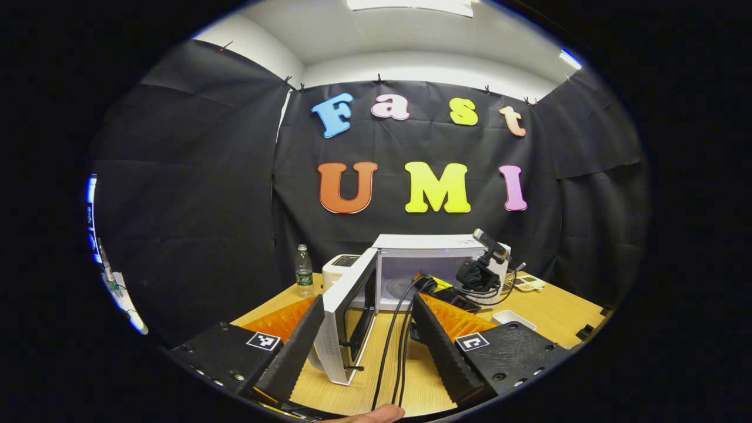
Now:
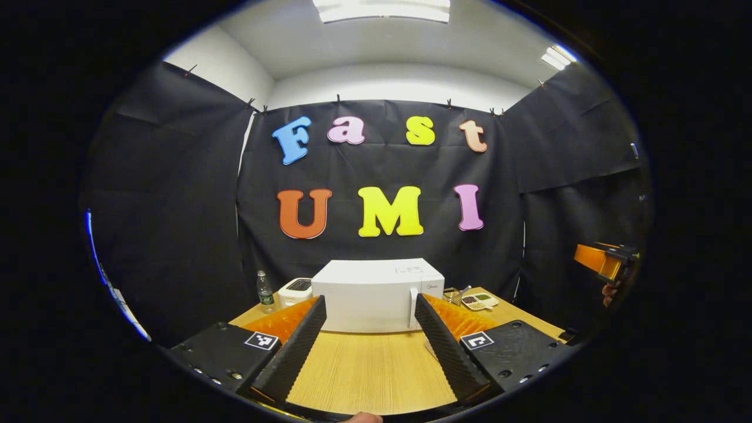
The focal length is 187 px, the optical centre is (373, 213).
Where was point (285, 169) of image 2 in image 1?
[326, 142]
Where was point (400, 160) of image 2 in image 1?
[445, 137]
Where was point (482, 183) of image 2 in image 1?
[524, 165]
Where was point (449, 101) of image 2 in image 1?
[486, 87]
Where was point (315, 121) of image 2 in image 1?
[356, 98]
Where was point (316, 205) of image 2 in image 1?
[361, 178]
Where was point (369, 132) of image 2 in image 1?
[413, 109]
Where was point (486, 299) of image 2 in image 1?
[533, 281]
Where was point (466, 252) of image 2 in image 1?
[510, 233]
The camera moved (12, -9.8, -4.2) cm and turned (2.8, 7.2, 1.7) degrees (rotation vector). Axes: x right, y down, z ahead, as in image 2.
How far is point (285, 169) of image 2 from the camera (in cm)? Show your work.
Match in image 1: (326, 142)
Lens distortion: too large to triangulate
Depth ~ 96.7 cm
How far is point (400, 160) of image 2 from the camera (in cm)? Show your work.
Match in image 1: (445, 137)
Lens distortion: too large to triangulate
Depth ~ 101.6 cm
